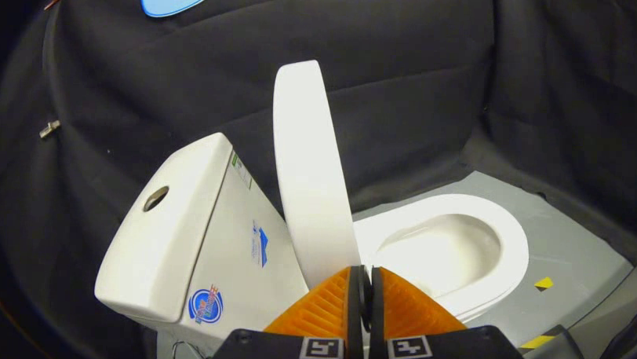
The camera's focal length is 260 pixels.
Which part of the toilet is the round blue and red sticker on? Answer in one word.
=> Cistern
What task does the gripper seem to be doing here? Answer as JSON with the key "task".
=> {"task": "moving the toilet lid"}
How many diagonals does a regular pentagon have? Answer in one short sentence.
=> A regular pentagon has five diagonals.
How much distance separates the camera from the cistern @ (171, 228), in metres?
=> 0.210 meters.
As seen in the photo, which lies farther from the camera: the spot at (237, 276) or the spot at (433, 327)?
=> The spot at (237, 276).
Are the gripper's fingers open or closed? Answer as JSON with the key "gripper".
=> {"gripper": "closed"}
